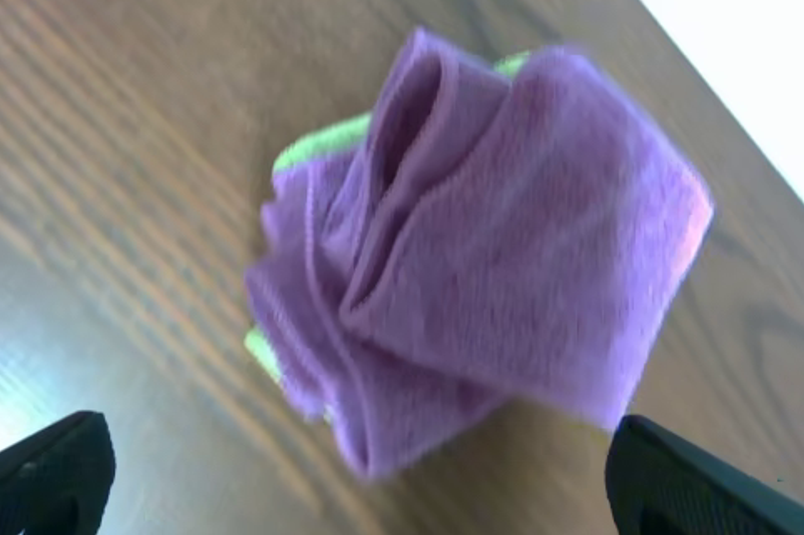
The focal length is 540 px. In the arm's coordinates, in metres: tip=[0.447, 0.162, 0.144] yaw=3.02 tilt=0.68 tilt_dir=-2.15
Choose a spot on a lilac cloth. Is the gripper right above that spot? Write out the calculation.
Lilac cloth: at (462, 282)
Spot straight below the gripper: (236, 370)
Offset right in the image ≈ 0.060 m
Offset up in the image ≈ 0.034 m
Image right, in the arm's axes = (cos(yaw), sin(yaw)) = (cos(3.02), sin(3.02)) = (-0.993, 0.121)
Image up, in the arm's axes = (-sin(yaw), cos(yaw)) = (-0.121, -0.993)
Move = offset right × image right + offset up × image up = 0.060 × (-0.993, 0.121) + 0.034 × (-0.121, -0.993) = (-0.064, -0.027) m
Target = tip + move = (0.447, 0.162) + (-0.064, -0.027) = (0.383, 0.135) m
Length of the move = √((-0.064)² + (-0.027)²) = 0.069 m
Lined up (within 0.02 m)? 0.069 ≥ 0.02, so no
